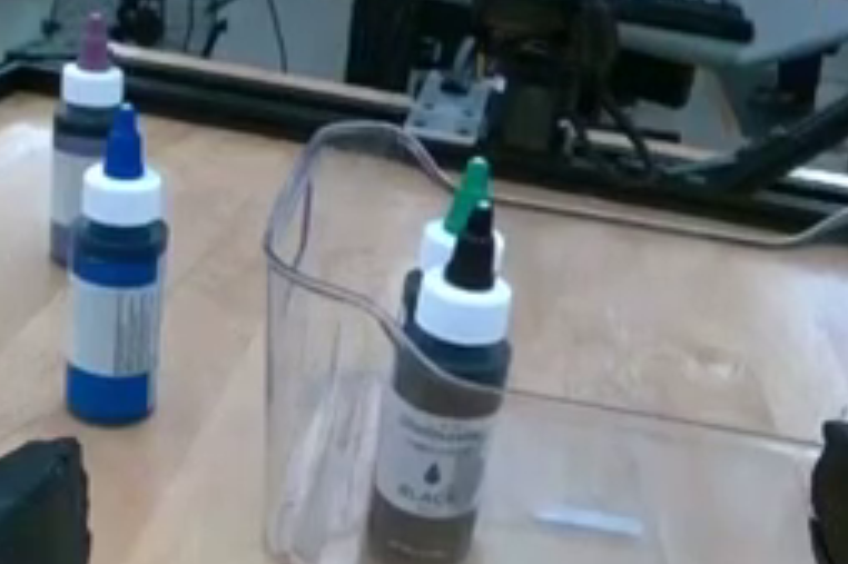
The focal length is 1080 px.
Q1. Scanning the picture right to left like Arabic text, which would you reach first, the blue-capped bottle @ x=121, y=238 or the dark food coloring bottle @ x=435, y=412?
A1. the dark food coloring bottle

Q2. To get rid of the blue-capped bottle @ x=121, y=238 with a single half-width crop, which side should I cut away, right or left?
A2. left

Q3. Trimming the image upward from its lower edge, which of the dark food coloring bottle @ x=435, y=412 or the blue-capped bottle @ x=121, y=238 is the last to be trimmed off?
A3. the blue-capped bottle

